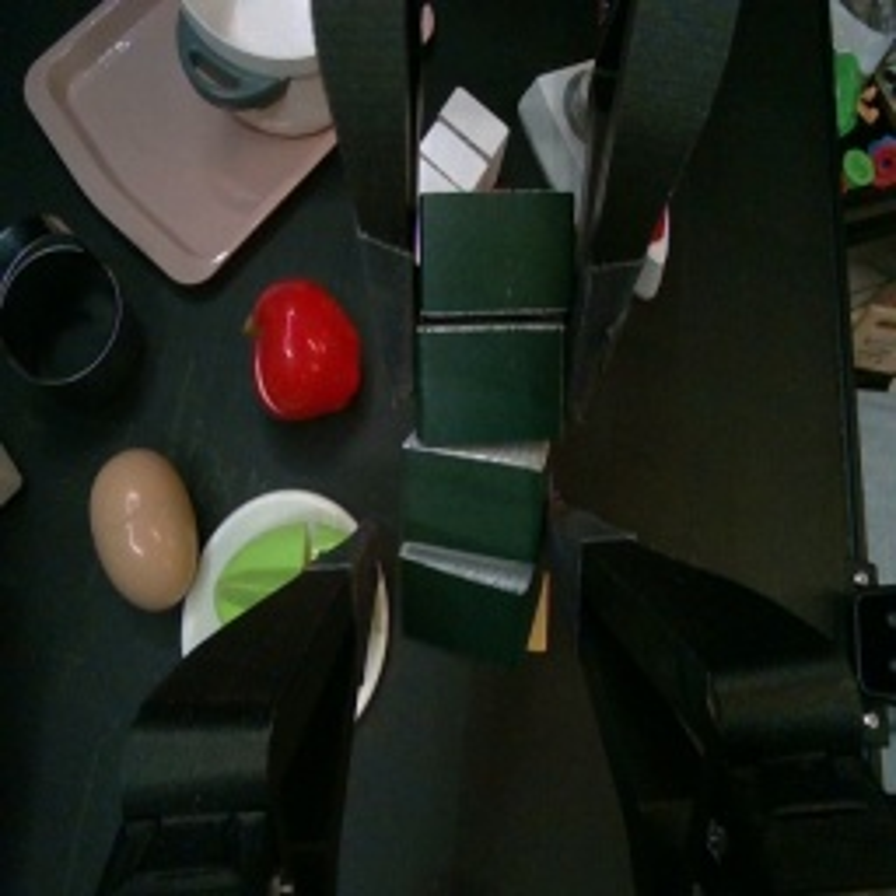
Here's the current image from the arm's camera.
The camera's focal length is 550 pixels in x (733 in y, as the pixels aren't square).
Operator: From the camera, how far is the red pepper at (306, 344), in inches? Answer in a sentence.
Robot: In this image, the depth of the red pepper at (306, 344) is roughly 10.6 in.
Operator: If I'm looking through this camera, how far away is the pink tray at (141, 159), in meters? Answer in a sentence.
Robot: The estimated depth of the pink tray at (141, 159) from the camera is 0.323 m.
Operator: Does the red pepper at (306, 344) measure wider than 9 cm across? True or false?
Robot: false
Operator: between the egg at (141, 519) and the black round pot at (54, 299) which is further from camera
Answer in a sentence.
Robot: Comparing the black round pot at (54, 299) and the egg at (141, 519), the more distant object is the black round pot.
